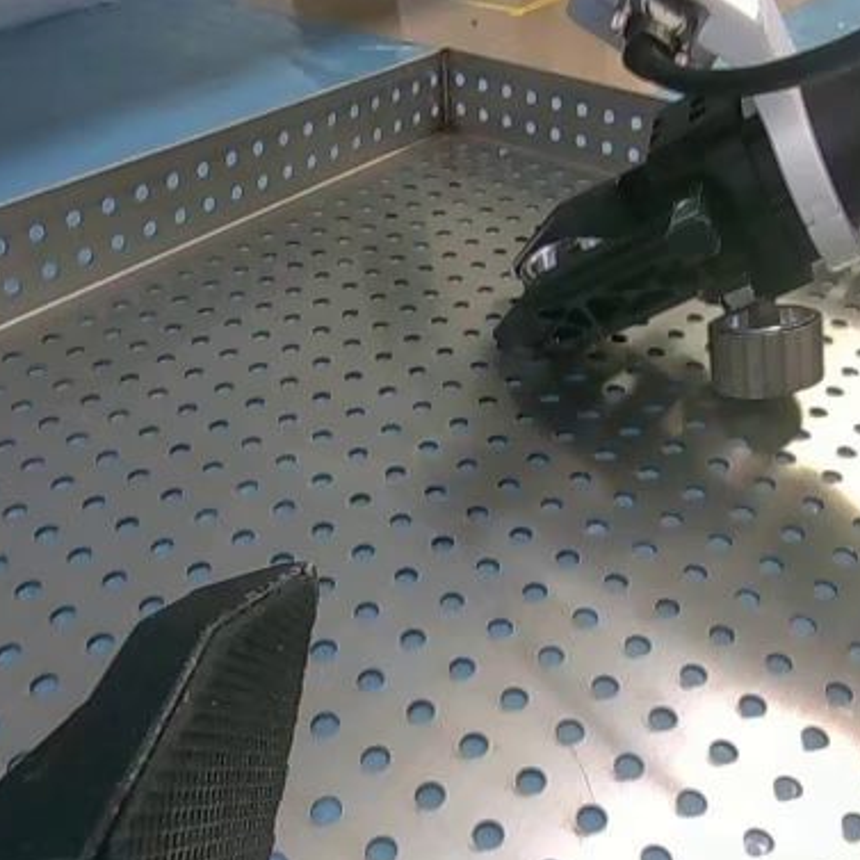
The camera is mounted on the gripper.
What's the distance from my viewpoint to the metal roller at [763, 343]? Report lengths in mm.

Roughly 274 mm

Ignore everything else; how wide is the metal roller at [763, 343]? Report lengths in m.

Roughly 0.03 m

